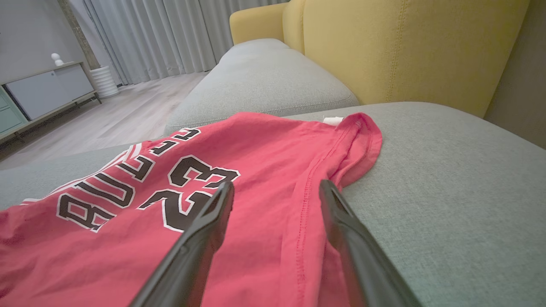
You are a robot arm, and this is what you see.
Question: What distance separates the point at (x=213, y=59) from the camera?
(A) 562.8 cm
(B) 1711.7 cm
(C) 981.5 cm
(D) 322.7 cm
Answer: (D)

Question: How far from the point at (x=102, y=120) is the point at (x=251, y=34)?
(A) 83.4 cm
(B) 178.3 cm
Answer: (B)

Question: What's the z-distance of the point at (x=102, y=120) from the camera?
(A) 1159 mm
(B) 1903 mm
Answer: (B)

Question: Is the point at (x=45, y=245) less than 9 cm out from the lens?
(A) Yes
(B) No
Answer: (B)

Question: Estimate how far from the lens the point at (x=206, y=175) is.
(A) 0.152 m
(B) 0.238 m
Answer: (B)

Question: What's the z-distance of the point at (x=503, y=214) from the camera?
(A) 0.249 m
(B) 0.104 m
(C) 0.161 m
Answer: (C)

